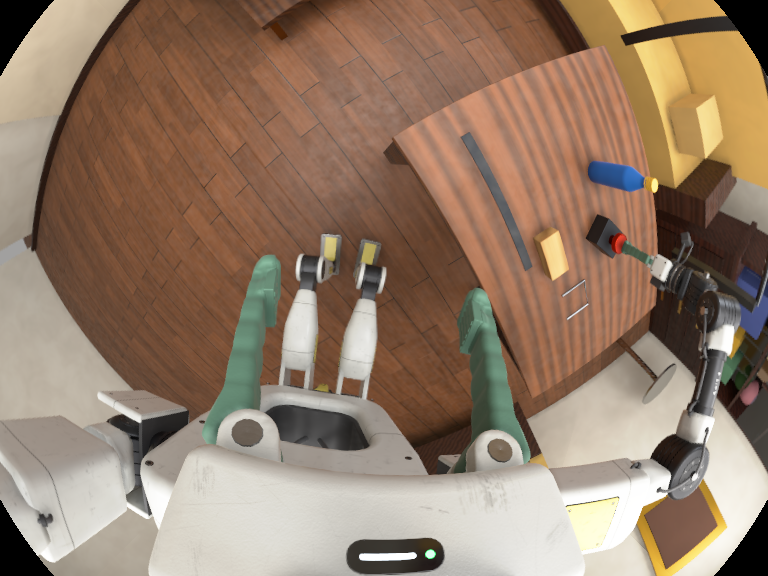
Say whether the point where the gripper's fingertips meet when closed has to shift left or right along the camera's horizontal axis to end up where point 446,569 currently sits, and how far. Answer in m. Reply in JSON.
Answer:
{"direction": "right", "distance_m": 0.019}

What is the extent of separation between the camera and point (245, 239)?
1317 mm

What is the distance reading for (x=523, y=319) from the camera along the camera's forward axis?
67.2 cm

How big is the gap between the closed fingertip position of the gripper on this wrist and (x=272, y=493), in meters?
0.14

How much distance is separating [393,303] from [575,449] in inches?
87.02

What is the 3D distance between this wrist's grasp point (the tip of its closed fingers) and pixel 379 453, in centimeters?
33.3

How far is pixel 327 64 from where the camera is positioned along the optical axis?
0.93 meters

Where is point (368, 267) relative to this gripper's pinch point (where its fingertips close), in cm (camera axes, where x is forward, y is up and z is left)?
(70.2, 7.1, 4.5)

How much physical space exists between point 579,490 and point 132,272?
248.2 cm

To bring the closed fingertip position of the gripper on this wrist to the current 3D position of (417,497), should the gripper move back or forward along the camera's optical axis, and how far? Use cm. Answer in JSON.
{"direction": "back", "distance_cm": 13.2}

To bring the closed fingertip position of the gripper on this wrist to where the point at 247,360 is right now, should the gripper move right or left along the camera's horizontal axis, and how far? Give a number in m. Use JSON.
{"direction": "left", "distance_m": 0.043}

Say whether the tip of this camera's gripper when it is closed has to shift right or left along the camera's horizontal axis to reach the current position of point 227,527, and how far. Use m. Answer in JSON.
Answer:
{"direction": "left", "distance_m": 0.023}

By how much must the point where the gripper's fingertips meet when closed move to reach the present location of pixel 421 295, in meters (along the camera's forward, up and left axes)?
(1.341, -0.041, -0.224)

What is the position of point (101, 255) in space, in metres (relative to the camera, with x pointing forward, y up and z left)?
(1.255, 0.266, 2.313)

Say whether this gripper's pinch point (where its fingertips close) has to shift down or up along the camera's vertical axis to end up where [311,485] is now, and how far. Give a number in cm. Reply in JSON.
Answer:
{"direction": "down", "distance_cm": 3.9}

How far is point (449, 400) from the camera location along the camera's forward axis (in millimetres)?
1977

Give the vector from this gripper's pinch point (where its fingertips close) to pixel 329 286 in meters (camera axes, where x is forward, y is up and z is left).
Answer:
(1.293, 0.011, 0.301)

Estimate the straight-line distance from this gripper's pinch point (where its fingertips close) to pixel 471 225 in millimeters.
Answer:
444

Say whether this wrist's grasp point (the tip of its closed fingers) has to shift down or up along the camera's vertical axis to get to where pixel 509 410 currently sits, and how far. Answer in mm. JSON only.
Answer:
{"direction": "down", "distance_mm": 45}

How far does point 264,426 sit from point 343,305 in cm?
148.2
